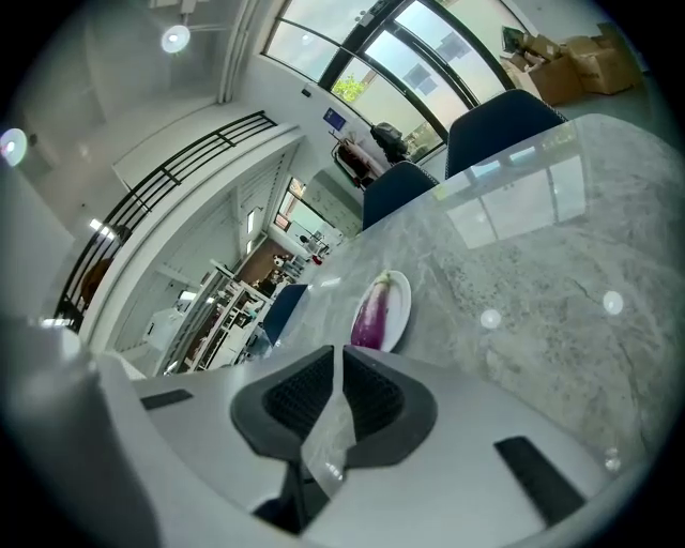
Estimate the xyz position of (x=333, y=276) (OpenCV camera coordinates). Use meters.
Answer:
(-0.030, 0.030, 0.626)

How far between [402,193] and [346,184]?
12.307ft

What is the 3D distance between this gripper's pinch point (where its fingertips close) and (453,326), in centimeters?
16.0

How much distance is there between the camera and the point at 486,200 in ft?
0.745

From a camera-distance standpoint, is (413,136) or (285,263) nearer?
(413,136)

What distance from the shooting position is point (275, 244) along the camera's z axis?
5065mm

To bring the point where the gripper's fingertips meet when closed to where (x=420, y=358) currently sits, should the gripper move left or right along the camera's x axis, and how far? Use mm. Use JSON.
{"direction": "right", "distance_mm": 108}

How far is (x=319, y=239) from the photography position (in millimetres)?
5351

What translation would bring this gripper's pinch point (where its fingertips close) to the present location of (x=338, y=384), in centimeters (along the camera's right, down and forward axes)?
(0.3, 15.2, 14.4)

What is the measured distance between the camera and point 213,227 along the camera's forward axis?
120.98 inches

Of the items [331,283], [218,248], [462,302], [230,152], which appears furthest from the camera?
[218,248]

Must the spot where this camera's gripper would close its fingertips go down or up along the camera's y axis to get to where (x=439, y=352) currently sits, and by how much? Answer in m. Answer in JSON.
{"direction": "down", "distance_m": 0.048}

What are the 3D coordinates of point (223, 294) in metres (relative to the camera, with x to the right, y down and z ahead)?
(-1.892, 0.416, 2.248)

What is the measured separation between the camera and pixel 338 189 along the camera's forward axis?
12.670 ft

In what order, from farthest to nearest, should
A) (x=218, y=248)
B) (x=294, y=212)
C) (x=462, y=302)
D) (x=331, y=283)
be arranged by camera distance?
(x=294, y=212) → (x=218, y=248) → (x=331, y=283) → (x=462, y=302)

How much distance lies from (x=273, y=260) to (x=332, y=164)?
3314mm

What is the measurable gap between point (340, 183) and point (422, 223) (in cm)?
408.4

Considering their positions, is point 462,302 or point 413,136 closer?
point 462,302

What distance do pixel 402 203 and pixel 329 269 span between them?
41.9 cm

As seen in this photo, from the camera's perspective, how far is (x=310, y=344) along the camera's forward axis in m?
0.426

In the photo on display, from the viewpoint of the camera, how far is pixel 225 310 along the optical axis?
1831mm

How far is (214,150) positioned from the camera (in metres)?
2.180

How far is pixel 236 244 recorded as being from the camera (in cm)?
452.3

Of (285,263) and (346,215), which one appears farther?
(285,263)

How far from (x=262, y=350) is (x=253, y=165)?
3051 millimetres

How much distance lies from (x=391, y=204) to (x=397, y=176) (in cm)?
11.8

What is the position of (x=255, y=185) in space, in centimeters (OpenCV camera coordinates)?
(-220.3, -214.3, 360.8)
